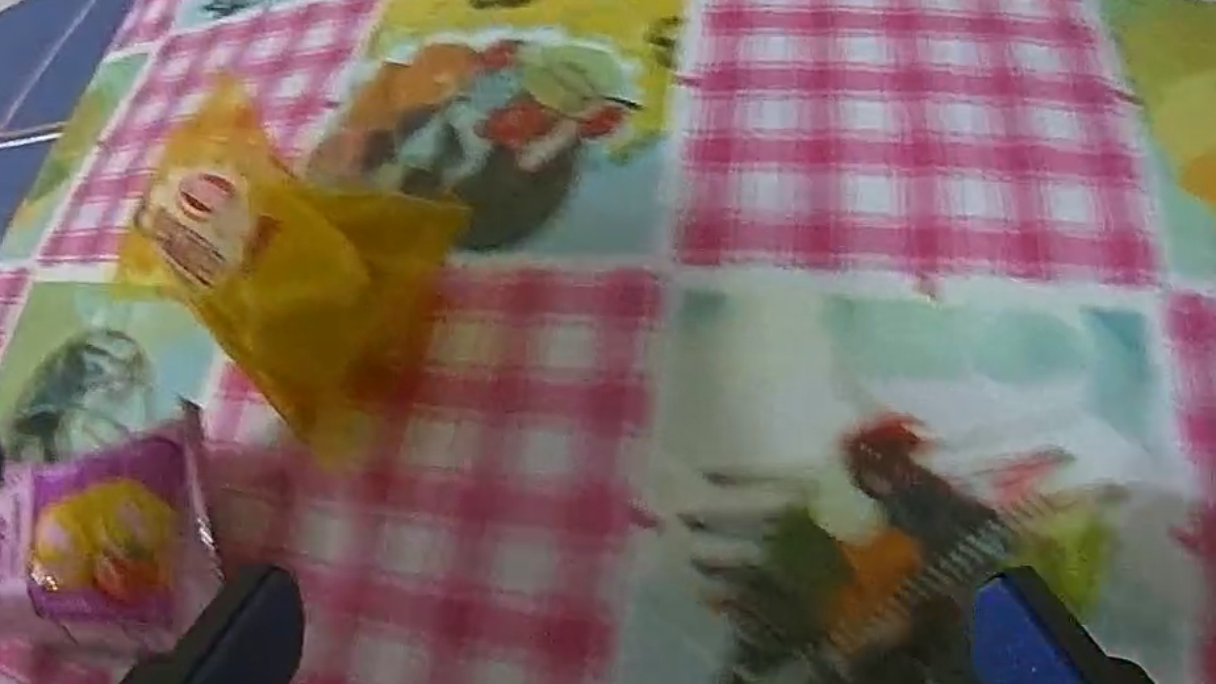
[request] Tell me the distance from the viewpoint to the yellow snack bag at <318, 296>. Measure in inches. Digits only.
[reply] 6.7
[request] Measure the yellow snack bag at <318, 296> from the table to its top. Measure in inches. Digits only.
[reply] 2.0
